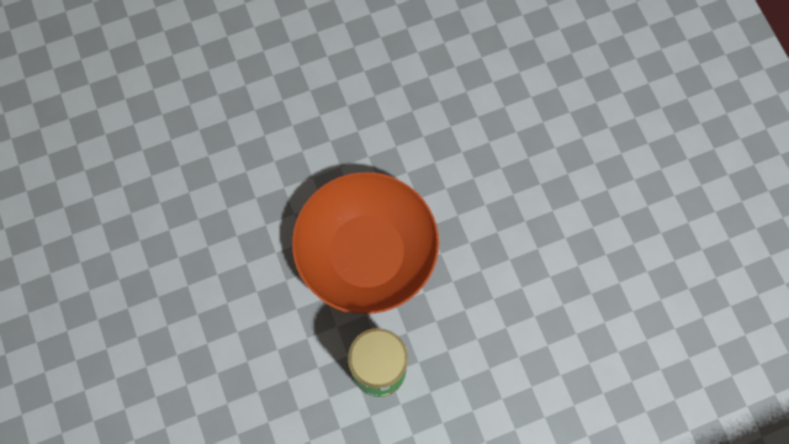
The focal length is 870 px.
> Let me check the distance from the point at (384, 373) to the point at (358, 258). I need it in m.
0.199 m.
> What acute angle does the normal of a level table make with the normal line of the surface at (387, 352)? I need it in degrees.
0°.
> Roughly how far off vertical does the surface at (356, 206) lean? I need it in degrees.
52°.
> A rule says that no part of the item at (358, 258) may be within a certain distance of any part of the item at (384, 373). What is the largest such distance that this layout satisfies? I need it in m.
0.028 m.
